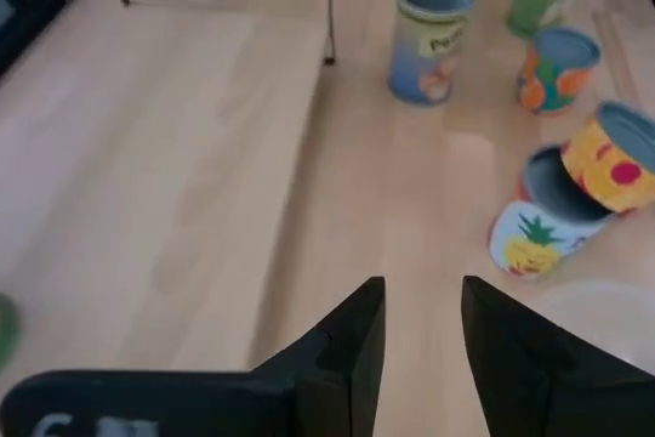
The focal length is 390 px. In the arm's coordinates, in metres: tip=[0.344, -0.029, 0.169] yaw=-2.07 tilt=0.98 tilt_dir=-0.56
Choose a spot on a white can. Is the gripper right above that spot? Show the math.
White can: at (541, 231)
Going straight down, the gripper lands at: (384, 393)
Gap right in the picture ≈ 0.098 m
Gap up in the picture ≈ 0.092 m
Picture right, in the arm's axes = (cos(yaw), sin(yaw)) = (cos(-2.07), sin(-2.07)) = (-0.479, -0.878)
Picture up, in the arm's axes = (-sin(yaw), cos(yaw)) = (0.878, -0.479)
Move = gap right · picture right + gap up · picture up = 0.098 · (-0.479, -0.878) + 0.092 · (0.878, -0.479) = (0.034, -0.130) m
New position = tip + move = (0.344, -0.029) + (0.034, -0.130) = (0.378, -0.159) m
Length of the move = √(0.034² + (-0.130)²) = 0.134 m
Lined up (within 0.02 m)? 0.134 ≥ 0.02, so no
